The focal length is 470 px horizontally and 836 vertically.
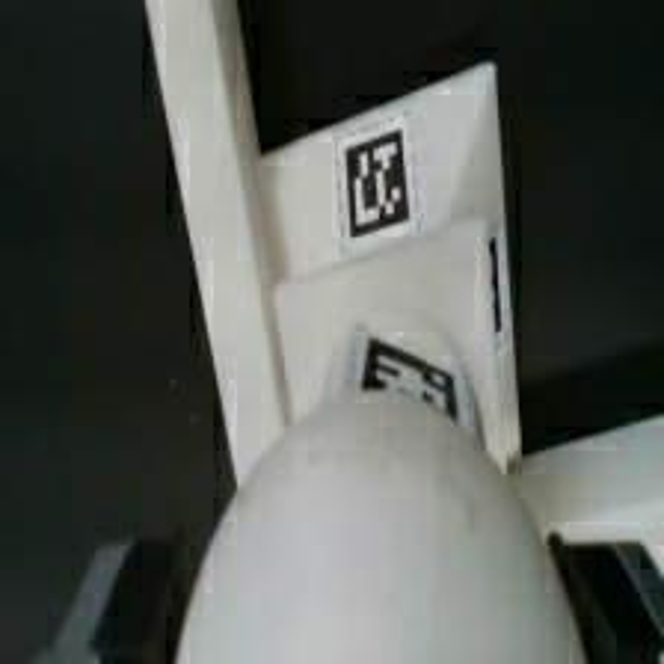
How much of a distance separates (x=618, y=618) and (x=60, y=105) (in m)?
0.200

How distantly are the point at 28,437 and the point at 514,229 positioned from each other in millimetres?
214

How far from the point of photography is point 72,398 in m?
0.206

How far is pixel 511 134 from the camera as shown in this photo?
0.171 m

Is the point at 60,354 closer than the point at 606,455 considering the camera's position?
No

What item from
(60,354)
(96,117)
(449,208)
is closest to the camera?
(449,208)

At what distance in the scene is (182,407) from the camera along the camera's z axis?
0.202 m

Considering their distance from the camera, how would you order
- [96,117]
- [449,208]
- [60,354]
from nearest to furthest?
1. [449,208]
2. [96,117]
3. [60,354]

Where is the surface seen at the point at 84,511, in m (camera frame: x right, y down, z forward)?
(-0.116, 0.048, 0.216)

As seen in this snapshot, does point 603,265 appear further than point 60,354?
No

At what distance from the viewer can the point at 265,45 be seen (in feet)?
0.563

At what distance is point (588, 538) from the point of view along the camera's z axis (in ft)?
0.533

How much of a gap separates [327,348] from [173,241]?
0.089 m

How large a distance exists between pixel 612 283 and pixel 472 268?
0.300 ft

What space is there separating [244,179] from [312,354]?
0.151ft

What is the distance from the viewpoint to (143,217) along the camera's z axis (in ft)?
0.615

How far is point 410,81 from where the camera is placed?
0.170 meters

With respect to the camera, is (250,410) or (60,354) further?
(60,354)

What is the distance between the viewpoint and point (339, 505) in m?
0.071

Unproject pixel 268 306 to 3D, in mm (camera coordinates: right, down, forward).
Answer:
(-24, -4, 164)

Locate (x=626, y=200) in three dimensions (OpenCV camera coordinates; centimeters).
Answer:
(10.7, -2.6, 17.3)

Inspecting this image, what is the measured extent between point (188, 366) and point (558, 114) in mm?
155

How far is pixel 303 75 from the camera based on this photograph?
0.172 m
